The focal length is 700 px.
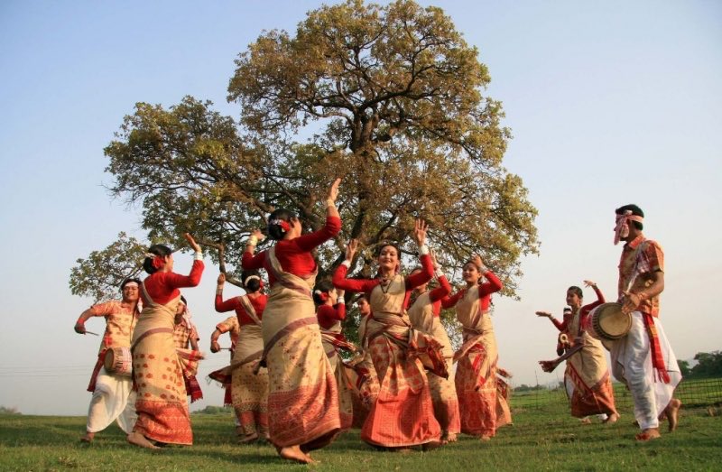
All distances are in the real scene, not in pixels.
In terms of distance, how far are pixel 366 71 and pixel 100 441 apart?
1329 centimetres

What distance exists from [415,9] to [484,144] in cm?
400

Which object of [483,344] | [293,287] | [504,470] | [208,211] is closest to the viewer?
[504,470]

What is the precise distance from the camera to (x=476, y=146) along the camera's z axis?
18.7 metres

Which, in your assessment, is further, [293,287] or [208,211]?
[208,211]

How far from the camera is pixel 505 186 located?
1828 centimetres

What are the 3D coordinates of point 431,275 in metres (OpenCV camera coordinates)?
(0.76, 0.43, 7.52)

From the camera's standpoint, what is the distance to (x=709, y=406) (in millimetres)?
10188

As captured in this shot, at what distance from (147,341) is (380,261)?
8.92 feet

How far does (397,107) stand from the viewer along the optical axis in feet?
64.0

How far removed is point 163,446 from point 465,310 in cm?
442

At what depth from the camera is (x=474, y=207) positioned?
17.8 meters

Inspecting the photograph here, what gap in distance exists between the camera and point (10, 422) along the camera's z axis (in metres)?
13.2

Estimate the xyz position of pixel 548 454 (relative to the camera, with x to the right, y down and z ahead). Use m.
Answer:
(1.63, 1.90, 6.11)

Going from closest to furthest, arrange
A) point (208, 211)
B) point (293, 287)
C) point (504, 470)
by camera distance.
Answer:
point (504, 470) → point (293, 287) → point (208, 211)

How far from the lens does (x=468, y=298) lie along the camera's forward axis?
32.2 feet

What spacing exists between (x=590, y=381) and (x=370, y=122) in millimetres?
11270

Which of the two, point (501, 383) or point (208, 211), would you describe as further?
point (208, 211)

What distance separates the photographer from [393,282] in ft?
26.4

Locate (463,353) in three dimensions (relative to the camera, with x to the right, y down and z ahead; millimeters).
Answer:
(1400, 1604, 9586)

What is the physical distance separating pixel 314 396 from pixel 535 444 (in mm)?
2602

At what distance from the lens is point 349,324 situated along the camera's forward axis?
18.3 meters

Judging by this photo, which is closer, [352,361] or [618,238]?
[618,238]
